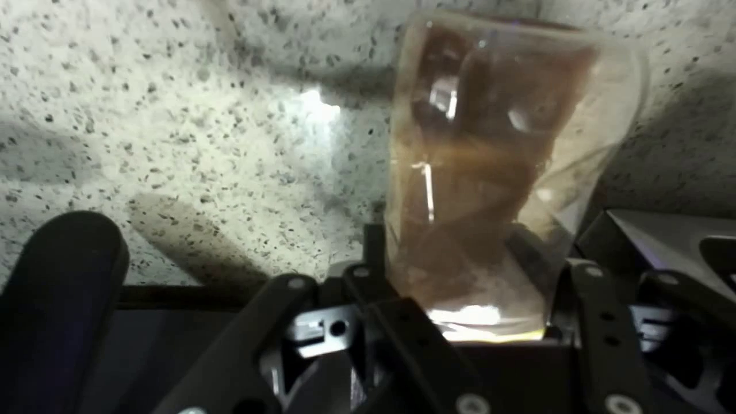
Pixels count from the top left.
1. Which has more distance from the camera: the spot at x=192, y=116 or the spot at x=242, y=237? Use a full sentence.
Depth comparison of the spot at x=242, y=237 and the spot at x=192, y=116: the farther is the spot at x=242, y=237.
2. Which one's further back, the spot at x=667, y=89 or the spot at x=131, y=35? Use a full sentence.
Between the spot at x=667, y=89 and the spot at x=131, y=35, the object deeper in the scene is the spot at x=667, y=89.
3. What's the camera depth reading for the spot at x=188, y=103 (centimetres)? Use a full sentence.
Along the camera's viewing axis, the spot at x=188, y=103 is 17 centimetres out.
